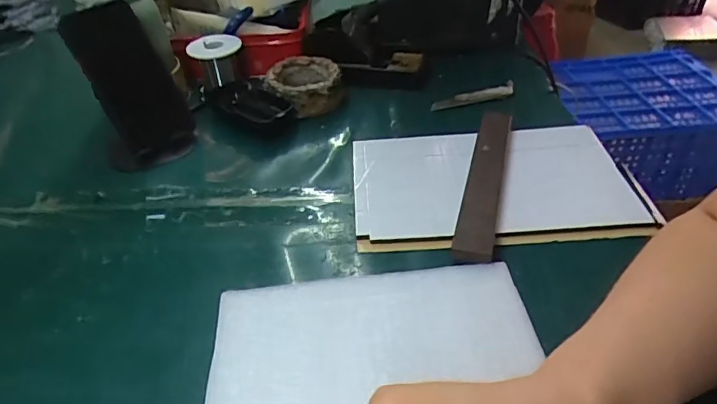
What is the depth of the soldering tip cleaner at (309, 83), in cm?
60.3
